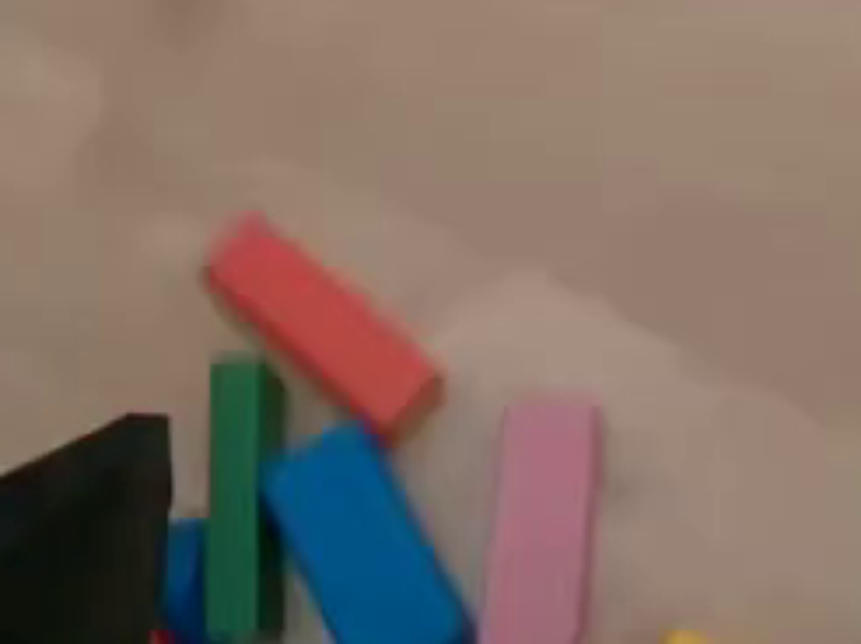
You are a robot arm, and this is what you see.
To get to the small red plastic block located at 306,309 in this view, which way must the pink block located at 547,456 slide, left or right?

left

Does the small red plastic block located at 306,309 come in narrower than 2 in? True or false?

true

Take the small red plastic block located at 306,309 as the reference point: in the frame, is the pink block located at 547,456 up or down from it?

down

